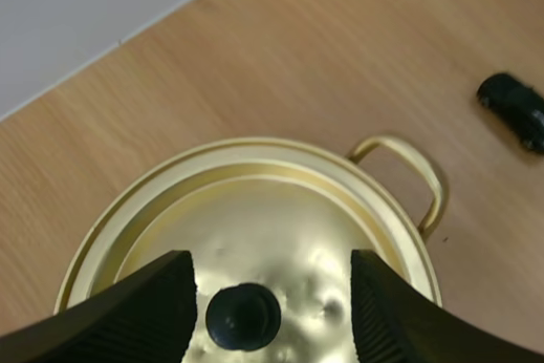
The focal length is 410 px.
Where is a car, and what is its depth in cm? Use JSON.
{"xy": [540, 127], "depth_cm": 26.7}
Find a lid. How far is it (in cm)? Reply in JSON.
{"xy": [272, 214], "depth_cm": 19.9}
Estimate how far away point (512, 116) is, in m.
0.28
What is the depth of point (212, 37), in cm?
31.7
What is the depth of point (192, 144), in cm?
28.7
